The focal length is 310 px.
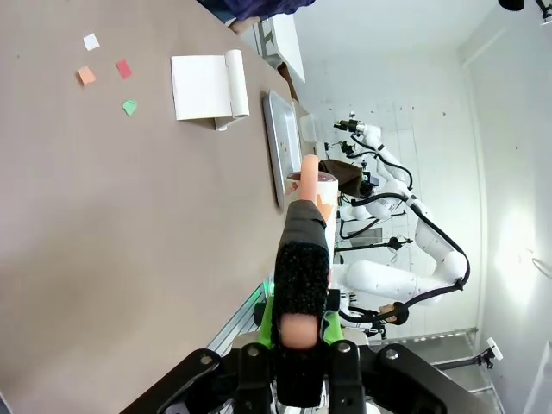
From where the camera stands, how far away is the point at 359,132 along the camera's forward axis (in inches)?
86.67

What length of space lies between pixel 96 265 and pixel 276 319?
0.239m

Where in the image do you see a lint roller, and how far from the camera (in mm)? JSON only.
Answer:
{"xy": [304, 258], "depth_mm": 102}

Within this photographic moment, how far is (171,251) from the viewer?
15.45 inches

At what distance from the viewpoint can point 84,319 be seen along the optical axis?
24.1 centimetres

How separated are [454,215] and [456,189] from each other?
0.333 m

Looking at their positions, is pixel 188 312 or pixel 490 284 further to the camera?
pixel 490 284

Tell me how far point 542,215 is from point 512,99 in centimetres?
125.2

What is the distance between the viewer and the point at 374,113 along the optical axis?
3738 mm

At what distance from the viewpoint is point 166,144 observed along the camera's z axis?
403 millimetres

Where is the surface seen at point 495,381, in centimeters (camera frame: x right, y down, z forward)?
(274.1, 212.5, 280.3)

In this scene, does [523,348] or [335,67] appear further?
[335,67]

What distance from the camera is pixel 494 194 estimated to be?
316.4cm

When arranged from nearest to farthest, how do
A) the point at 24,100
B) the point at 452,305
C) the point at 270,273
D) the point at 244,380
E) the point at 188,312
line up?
the point at 244,380 → the point at 24,100 → the point at 188,312 → the point at 270,273 → the point at 452,305

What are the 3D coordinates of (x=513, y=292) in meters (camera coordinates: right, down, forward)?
(2.684, 0.917, 2.737)

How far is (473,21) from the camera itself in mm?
2654

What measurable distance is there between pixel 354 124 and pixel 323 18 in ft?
5.588

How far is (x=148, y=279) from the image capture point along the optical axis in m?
0.343
